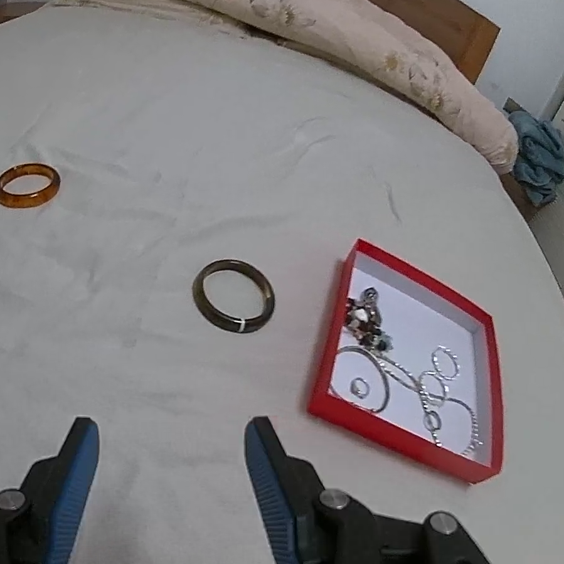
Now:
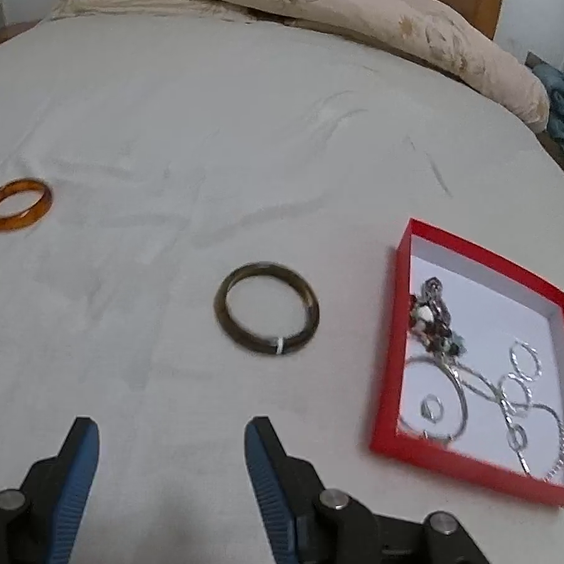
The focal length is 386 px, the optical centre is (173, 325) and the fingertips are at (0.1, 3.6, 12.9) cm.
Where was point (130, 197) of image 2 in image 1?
[127, 193]
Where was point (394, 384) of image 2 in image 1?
[328, 364]
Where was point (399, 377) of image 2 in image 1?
[333, 360]
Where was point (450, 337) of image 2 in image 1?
[380, 336]
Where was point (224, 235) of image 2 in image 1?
[203, 235]
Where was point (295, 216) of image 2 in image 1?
[263, 225]
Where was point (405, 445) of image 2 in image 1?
[335, 408]
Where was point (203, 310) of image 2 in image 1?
[183, 292]
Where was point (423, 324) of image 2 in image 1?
[358, 322]
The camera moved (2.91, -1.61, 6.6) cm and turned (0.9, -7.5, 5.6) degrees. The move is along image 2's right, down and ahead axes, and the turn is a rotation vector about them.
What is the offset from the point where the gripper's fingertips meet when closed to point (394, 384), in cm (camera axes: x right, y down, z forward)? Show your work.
In image 1: (328, 364)
Lens distortion: too large to triangulate
Estimated depth ≈ 21.0 cm
Right of the camera ≈ 13.7 cm
Down from the camera ≈ 3.7 cm
From the fingertips = (right, down, depth) - fingertips = (13.7, 3.7, 21.0) - (0.1, 3.6, 12.9) = (13.6, 0.1, 8.1) cm
Is that point where the fingertips would close? no
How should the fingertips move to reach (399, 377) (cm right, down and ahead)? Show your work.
In image 1: (333, 360)
Lens distortion: too large to triangulate
Estimated depth ≈ 20.4 cm
Right of the camera ≈ 13.8 cm
Down from the camera ≈ 3.2 cm
From the fingertips = (right, down, depth) - fingertips = (13.8, 3.2, 20.4) - (0.1, 3.6, 12.9) = (13.7, -0.4, 7.5) cm
Is that point where the fingertips would close? no
